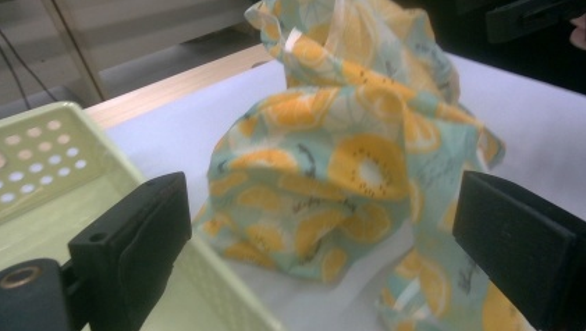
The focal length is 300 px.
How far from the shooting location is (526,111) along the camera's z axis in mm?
410

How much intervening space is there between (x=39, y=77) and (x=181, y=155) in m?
1.265

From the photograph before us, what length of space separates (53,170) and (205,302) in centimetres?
19.4

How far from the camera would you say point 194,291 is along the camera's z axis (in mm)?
231

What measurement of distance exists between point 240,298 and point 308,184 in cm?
7.7

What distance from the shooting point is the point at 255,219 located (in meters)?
0.217

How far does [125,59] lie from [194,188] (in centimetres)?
139.0

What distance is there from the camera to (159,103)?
1.446 feet

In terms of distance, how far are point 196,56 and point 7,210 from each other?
186.6cm

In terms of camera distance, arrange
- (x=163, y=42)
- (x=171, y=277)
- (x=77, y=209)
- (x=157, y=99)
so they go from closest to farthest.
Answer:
(x=171, y=277) → (x=77, y=209) → (x=157, y=99) → (x=163, y=42)

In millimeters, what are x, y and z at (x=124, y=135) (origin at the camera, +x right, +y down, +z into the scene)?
(-198, -35, 353)

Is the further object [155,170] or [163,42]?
[163,42]

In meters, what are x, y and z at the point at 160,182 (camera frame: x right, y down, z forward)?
(-0.037, 0.005, 0.084)

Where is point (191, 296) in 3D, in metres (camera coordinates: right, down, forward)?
(-0.077, 0.100, 0.228)

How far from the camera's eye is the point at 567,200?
304 millimetres

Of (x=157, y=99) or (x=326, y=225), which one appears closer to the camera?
(x=326, y=225)

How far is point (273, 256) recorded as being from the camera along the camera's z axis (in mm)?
222

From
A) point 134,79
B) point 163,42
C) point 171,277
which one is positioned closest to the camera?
point 171,277

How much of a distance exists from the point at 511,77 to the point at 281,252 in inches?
18.73

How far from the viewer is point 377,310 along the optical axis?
22.0cm

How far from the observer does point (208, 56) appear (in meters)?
1.946

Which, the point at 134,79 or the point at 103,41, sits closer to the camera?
the point at 103,41

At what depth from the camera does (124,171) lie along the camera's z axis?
0.225 meters
